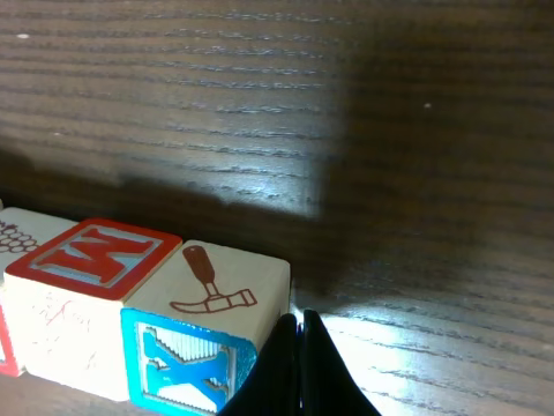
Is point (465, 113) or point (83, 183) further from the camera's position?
point (83, 183)

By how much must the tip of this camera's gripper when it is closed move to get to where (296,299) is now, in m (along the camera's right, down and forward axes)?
(0.002, -0.009, 0.009)

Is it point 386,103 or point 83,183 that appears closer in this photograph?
point 386,103

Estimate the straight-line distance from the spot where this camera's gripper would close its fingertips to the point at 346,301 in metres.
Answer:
0.019

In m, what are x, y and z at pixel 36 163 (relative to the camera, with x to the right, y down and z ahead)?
(-0.072, -0.013, 0.114)

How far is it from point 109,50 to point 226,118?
36 mm

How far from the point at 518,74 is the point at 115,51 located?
3.70 inches

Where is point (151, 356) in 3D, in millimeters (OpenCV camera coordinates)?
(-28, 33, 84)

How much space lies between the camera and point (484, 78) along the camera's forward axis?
7.5 cm

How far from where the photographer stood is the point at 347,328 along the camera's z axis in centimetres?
10.2

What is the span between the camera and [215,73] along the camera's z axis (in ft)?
0.297

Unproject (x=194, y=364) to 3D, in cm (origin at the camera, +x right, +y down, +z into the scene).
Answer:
(-1.8, 3.4, 8.1)

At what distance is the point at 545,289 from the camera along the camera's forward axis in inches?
3.32

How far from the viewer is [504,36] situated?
72 millimetres

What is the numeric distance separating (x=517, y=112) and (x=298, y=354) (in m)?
0.067

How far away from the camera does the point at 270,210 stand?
9.8 cm

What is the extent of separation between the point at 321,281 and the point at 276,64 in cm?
5.6

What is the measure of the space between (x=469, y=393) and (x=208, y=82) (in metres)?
0.106

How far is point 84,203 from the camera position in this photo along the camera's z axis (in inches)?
4.47

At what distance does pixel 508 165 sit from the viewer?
79 millimetres

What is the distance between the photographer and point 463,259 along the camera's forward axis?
3.45 inches

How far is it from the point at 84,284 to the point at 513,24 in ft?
0.346

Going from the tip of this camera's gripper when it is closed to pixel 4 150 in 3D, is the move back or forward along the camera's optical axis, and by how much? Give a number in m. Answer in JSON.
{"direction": "forward", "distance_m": 0.021}

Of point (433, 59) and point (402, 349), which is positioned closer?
point (433, 59)

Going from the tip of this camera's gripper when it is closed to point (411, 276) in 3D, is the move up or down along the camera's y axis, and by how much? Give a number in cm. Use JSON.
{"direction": "up", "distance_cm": 1.7}
